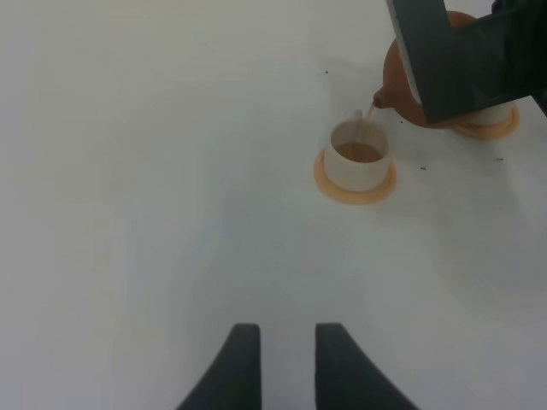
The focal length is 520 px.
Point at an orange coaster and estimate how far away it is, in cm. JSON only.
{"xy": [497, 131], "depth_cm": 42.8}
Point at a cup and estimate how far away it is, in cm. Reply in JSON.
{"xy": [350, 175], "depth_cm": 37.6}
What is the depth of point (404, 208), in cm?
38.7
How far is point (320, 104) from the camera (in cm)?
44.9
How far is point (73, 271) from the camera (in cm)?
36.0
